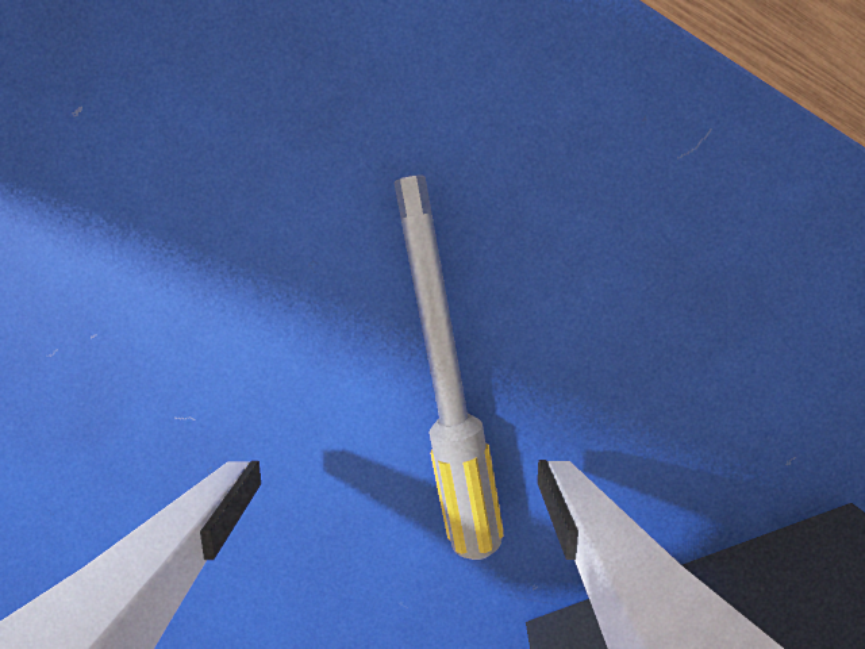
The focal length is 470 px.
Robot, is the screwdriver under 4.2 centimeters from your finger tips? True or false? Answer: True
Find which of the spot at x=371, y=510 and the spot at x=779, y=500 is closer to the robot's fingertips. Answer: The spot at x=371, y=510
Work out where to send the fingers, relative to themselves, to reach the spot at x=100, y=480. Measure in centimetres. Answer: Left by 10.5 centimeters, down by 1.9 centimeters and forward by 2.5 centimeters
